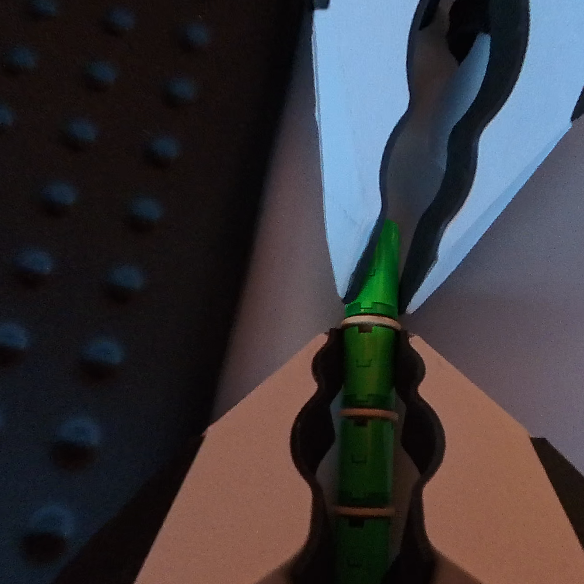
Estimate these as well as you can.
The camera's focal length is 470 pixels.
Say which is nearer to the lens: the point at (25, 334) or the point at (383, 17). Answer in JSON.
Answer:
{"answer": "point at (383, 17)"}
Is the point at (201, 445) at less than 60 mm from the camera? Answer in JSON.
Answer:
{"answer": false}
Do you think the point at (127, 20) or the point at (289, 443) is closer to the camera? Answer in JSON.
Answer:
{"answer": "point at (289, 443)"}
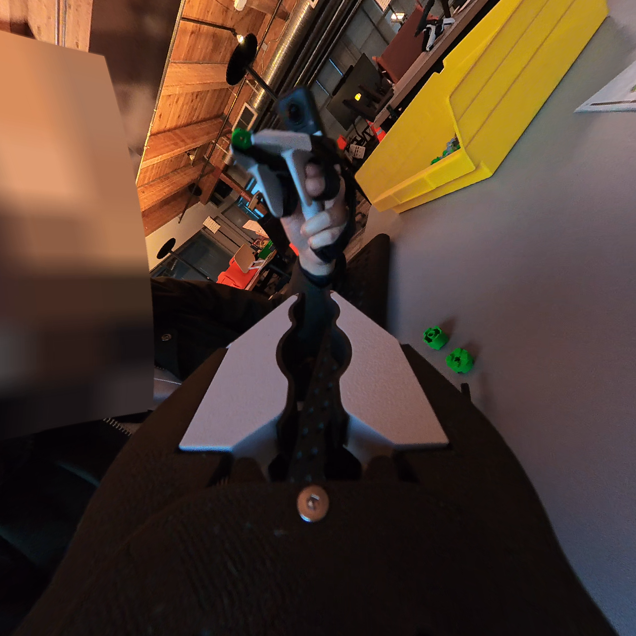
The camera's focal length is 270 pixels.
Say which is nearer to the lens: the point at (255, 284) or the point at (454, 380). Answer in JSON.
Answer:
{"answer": "point at (454, 380)"}
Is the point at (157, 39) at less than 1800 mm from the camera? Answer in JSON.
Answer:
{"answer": false}
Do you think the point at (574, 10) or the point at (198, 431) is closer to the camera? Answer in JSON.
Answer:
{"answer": "point at (198, 431)"}
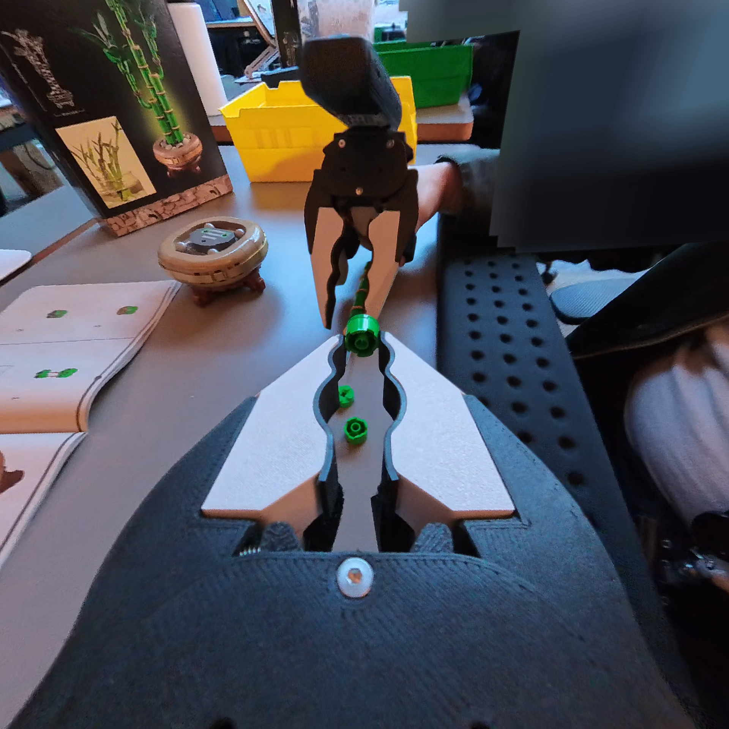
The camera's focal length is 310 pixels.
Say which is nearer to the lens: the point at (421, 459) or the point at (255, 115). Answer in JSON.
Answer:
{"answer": "point at (421, 459)"}
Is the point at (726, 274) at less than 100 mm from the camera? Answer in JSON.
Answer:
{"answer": false}
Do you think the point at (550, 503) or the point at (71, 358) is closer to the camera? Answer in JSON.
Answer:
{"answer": "point at (550, 503)"}
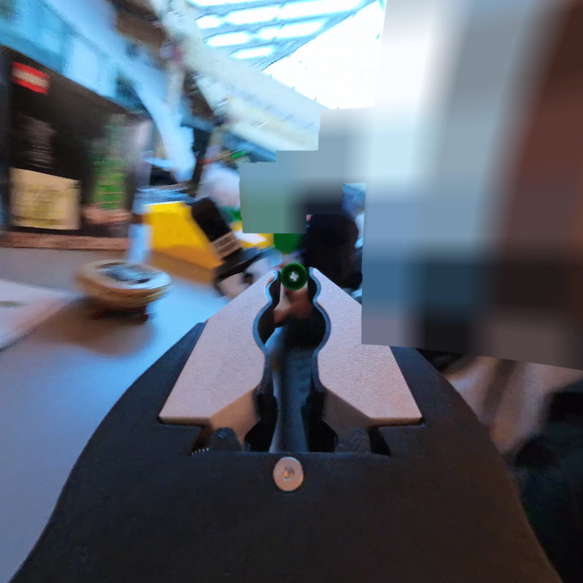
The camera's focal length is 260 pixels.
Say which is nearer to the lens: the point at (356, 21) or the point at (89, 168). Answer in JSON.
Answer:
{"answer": "point at (89, 168)"}
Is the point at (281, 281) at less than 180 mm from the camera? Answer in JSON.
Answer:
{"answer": true}
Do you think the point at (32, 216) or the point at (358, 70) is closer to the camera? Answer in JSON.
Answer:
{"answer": "point at (32, 216)"}
